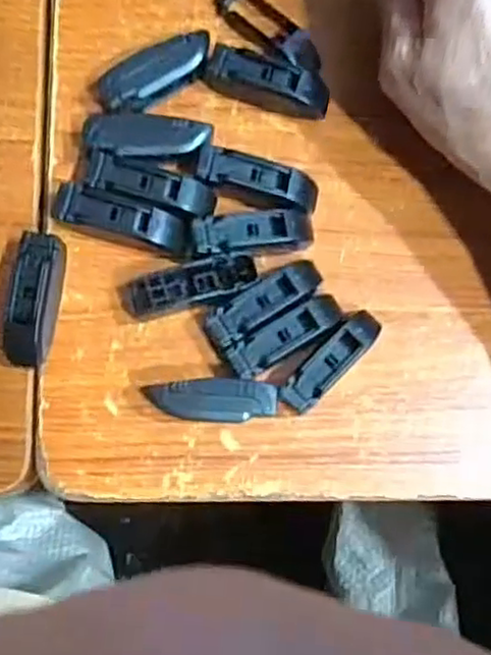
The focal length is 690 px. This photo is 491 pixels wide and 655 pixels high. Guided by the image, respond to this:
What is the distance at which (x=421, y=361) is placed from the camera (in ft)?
1.028

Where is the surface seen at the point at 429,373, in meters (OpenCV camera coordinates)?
(0.085, 0.022, 0.313)

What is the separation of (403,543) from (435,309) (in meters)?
0.151

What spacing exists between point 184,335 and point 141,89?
10.8cm

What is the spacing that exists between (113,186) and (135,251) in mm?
29

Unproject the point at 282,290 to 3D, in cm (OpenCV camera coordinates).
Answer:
(1.6, -1.5, 30.0)

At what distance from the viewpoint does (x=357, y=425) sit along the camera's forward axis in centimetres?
30.4

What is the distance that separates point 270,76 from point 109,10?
3.30 inches

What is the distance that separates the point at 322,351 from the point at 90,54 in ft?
0.569

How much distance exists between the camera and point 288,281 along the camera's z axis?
0.986 ft

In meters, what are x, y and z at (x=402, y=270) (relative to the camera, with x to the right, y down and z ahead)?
(0.073, -0.026, 0.320)

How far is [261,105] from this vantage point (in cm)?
33.6

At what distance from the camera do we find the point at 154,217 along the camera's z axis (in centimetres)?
30.6

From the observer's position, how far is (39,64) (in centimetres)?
33.3

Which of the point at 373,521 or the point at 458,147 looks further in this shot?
the point at 373,521

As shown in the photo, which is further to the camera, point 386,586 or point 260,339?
point 386,586

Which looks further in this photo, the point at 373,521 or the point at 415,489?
the point at 373,521

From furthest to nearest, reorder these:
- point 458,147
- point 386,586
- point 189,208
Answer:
point 386,586 → point 189,208 → point 458,147

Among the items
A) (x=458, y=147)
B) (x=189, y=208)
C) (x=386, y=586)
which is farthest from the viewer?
(x=386, y=586)

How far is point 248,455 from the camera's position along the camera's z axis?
0.298 m

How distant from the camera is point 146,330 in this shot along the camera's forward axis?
307 millimetres

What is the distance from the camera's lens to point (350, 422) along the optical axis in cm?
30.4

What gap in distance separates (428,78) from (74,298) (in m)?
0.171
